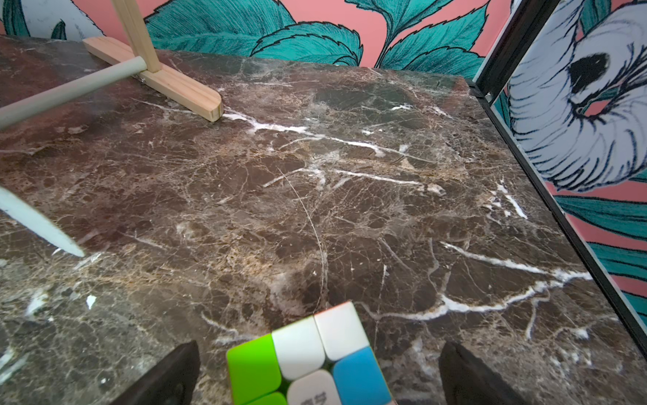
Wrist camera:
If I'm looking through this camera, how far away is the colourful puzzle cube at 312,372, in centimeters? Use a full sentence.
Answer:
The distance from the camera to the colourful puzzle cube at 312,372 is 9.2cm.
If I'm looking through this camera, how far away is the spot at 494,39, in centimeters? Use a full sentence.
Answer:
The distance from the camera to the spot at 494,39 is 39.1cm.
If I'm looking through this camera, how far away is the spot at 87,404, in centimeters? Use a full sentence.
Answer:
The distance from the camera to the spot at 87,404 is 11.8cm.
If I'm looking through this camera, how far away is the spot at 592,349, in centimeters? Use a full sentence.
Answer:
The distance from the camera to the spot at 592,349 is 16.5cm.
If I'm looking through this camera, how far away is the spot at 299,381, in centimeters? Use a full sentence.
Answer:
The distance from the camera to the spot at 299,381 is 9.0cm.
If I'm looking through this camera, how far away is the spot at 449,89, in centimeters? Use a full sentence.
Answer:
The distance from the camera to the spot at 449,89 is 35.9cm.
